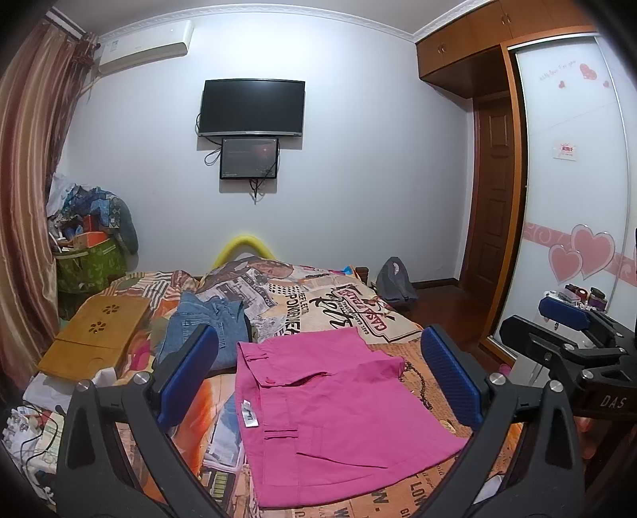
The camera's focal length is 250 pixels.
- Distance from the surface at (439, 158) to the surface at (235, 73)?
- 6.2 ft
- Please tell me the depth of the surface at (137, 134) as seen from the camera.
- 4.2 ft
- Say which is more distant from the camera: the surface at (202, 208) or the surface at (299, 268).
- the surface at (202, 208)
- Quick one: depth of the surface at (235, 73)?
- 4.4 ft
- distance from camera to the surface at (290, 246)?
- 6.0 ft
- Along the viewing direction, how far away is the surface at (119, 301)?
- 2.5 ft
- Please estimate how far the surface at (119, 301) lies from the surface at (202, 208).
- 3.2 ft
